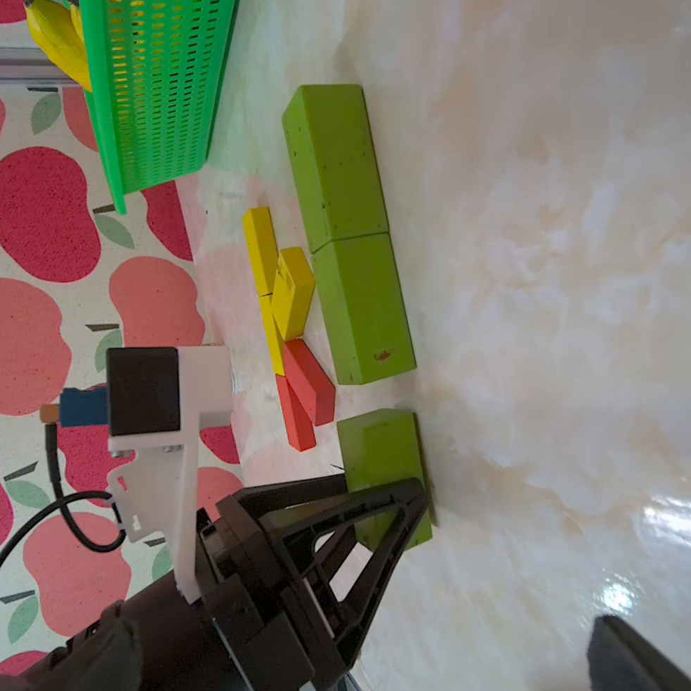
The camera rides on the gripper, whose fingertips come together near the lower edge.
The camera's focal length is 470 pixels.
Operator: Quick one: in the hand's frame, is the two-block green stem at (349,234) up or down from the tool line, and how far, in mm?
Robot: up: 49
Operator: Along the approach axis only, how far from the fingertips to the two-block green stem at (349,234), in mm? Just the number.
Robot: 150
